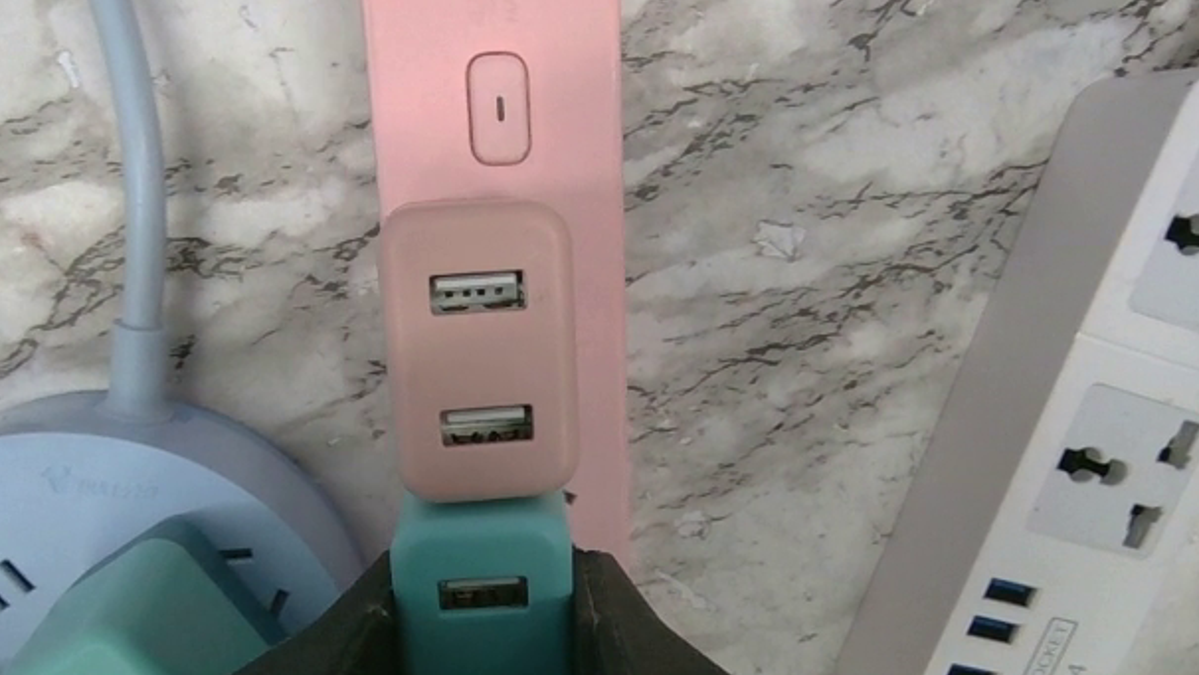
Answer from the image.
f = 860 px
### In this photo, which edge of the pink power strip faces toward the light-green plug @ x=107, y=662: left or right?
left

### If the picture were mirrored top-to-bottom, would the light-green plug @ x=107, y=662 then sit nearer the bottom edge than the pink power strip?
no

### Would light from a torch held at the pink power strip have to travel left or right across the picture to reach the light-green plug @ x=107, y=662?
left

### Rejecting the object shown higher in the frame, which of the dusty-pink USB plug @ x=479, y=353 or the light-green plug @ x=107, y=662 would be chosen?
the light-green plug

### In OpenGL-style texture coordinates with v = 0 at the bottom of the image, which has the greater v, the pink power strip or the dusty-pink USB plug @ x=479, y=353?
the pink power strip

